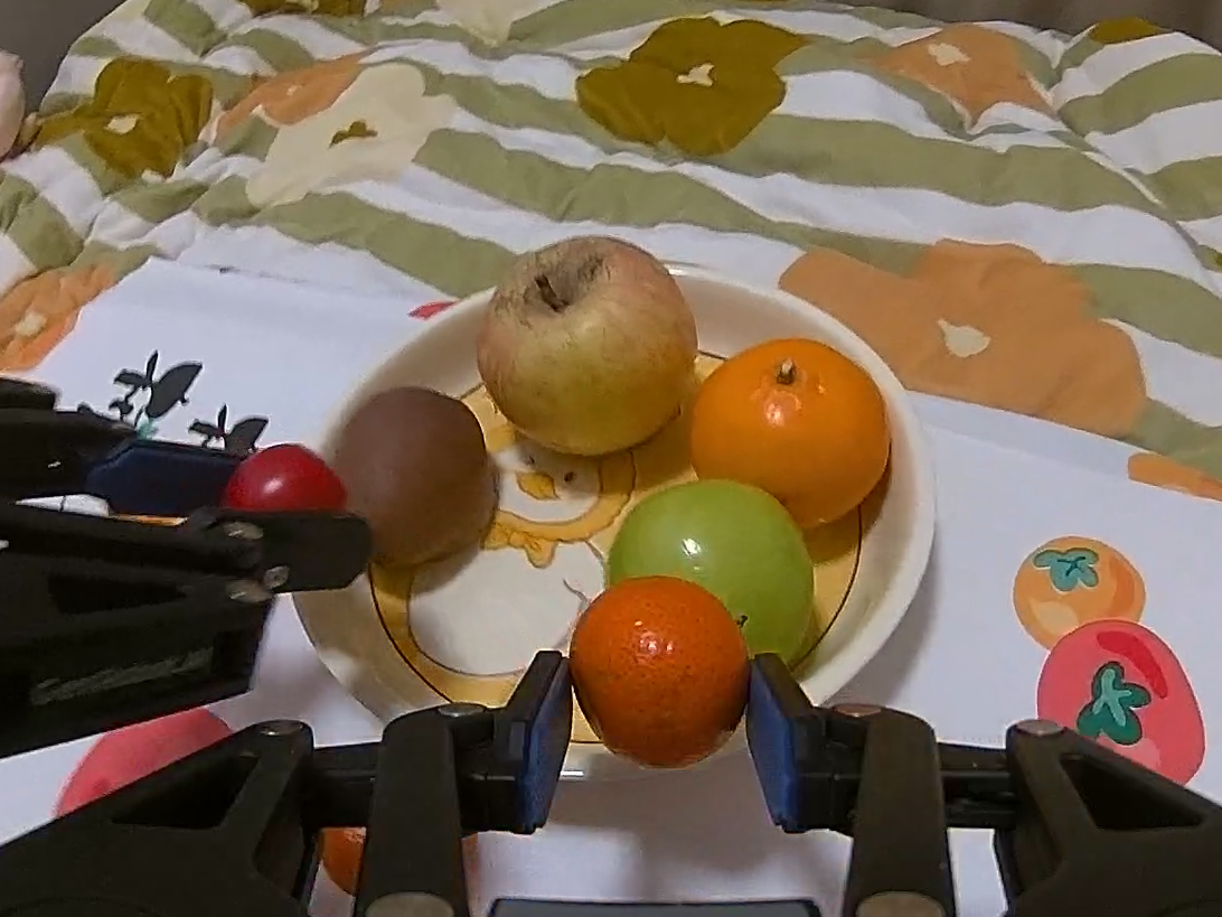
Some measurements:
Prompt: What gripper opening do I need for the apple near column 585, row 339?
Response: 0.069 meters

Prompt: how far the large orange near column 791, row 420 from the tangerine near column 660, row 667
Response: 0.121 meters

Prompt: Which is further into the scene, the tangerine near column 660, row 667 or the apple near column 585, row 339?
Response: the apple

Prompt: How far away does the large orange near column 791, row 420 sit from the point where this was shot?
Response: 0.236 meters

